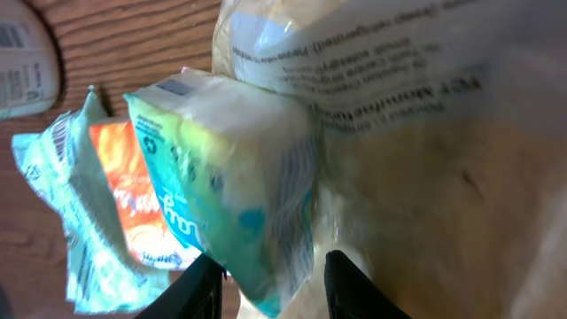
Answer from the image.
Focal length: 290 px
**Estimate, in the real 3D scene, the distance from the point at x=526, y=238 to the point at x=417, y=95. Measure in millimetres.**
58 mm

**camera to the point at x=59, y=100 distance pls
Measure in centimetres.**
17.7 cm

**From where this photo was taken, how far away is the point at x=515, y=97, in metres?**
0.083 m

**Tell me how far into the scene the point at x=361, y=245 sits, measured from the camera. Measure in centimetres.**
11.3 cm

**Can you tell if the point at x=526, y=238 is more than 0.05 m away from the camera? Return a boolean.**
True

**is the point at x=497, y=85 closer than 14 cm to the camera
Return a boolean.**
True

